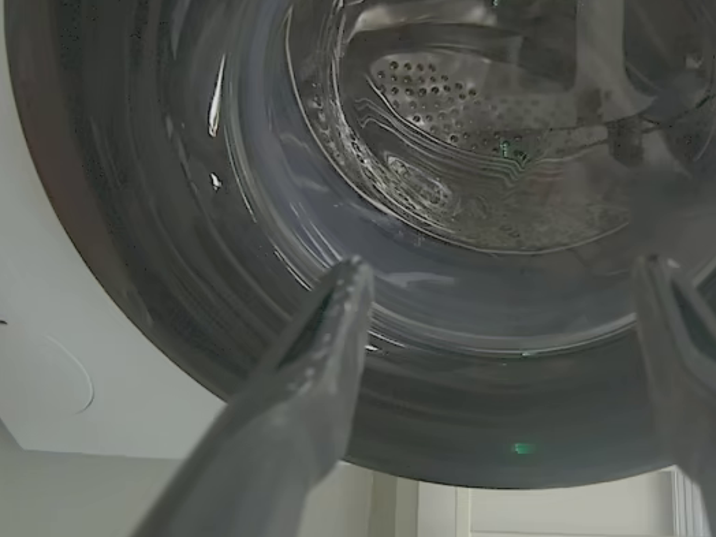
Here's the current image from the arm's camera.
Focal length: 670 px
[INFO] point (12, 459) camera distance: 717 mm
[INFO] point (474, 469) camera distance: 468 mm
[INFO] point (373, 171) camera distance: 464 mm
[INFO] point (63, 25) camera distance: 384 mm
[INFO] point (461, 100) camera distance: 420 mm
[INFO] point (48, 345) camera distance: 609 mm
